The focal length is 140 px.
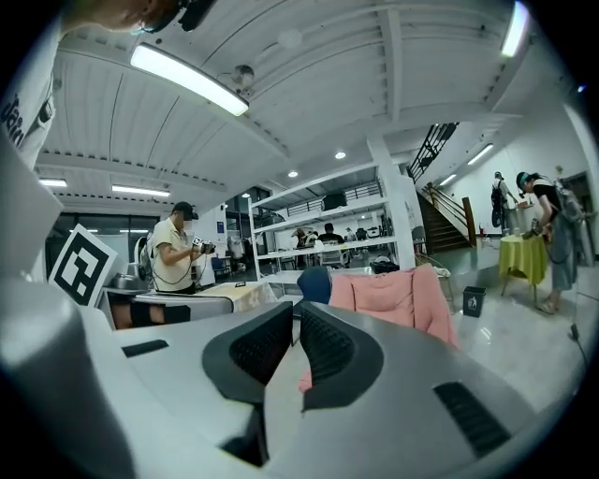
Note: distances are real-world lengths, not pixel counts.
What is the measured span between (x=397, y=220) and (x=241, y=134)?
99.70 inches

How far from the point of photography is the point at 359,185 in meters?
2.010

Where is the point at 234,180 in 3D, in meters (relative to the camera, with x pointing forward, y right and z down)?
(3.189, -1.589, -1.383)

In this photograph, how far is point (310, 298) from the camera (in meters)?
1.613

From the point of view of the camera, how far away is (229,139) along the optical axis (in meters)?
1.871

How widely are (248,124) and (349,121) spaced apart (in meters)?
1.552

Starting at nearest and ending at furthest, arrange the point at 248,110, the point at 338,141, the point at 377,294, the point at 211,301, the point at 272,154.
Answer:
the point at 211,301, the point at 377,294, the point at 248,110, the point at 338,141, the point at 272,154

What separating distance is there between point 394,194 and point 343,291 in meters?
1.528

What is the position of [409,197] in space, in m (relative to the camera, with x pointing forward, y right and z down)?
(3.103, 2.898, -1.004)

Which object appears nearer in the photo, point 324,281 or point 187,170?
point 324,281

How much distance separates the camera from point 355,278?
0.878 m

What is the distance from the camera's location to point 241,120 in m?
1.451

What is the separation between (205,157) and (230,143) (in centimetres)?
59.6

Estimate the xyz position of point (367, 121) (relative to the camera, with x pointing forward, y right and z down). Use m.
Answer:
(1.770, 1.096, -1.844)

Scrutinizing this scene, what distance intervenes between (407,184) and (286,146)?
3186 mm

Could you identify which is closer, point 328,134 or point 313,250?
point 313,250

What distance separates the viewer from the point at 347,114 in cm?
169.6

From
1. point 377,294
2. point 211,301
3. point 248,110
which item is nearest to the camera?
point 211,301

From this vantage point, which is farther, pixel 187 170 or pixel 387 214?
pixel 187 170

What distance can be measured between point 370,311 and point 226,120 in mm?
2354

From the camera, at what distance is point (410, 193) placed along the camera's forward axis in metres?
3.064

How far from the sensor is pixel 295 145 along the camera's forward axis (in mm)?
2354

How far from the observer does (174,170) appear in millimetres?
2134
